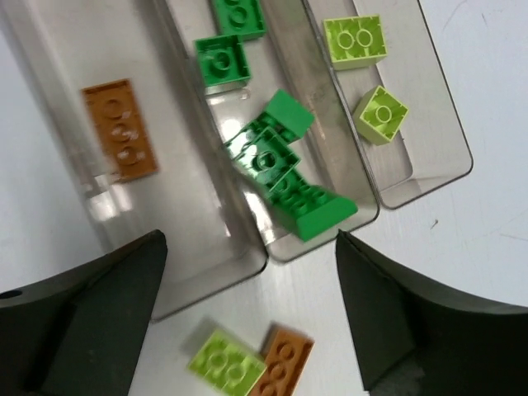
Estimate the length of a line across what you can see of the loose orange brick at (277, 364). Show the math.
Physical size ≈ 2.9 cm
Edge pixels: (265, 360), (299, 374)
Size in the image = √((299 − 265)² + (374 − 360)²) = 37 px
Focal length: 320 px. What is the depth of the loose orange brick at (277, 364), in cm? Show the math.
Distance from the camera = focal length × physical size ÷ size in the image = 320 × 2.9 ÷ 37 = 25.1 cm
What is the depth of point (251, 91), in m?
0.245
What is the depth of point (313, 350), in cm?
26.1
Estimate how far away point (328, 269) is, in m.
0.263
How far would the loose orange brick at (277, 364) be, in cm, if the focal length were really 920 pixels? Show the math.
Distance from the camera = focal length × physical size ÷ size in the image = 920 × 2.9 ÷ 37 = 72.1 cm
